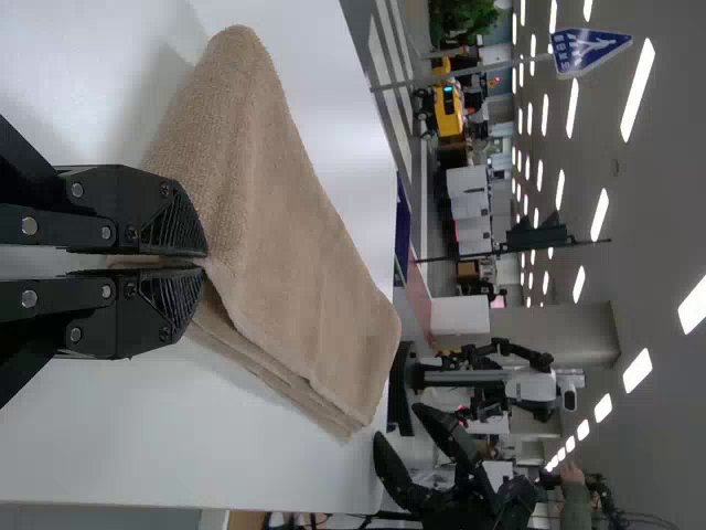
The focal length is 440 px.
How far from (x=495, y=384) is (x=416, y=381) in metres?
0.58

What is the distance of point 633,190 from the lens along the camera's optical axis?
16.375ft

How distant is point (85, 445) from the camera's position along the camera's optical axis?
0.597 ft

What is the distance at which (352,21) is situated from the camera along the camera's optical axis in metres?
3.84

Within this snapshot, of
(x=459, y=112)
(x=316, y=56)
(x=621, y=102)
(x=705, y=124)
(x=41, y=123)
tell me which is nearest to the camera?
(x=41, y=123)

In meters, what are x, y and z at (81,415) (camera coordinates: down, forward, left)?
(0.066, 0.182, 0.115)

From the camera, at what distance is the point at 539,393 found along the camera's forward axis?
2.88m

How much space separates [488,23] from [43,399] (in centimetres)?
1103.0

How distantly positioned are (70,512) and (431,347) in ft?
19.83

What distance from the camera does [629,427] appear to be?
18.032 feet

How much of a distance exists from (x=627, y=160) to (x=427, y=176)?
3293 millimetres

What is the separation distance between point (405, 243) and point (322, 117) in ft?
6.43

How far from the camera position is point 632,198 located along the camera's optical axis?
504.2 cm

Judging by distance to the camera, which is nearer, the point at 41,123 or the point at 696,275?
the point at 41,123

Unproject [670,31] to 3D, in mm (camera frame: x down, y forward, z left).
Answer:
(-2087, 3906, -2892)

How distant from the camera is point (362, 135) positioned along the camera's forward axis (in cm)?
64.0

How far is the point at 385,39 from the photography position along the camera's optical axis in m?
5.04

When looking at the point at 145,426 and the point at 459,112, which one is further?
the point at 459,112

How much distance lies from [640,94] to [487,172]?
153.98 inches

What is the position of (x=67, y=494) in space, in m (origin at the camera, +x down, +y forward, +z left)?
(0.094, 0.173, 0.115)

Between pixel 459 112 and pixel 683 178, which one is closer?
pixel 683 178

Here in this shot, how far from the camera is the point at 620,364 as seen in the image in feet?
18.63

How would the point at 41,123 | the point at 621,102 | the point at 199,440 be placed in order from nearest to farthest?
the point at 41,123, the point at 199,440, the point at 621,102
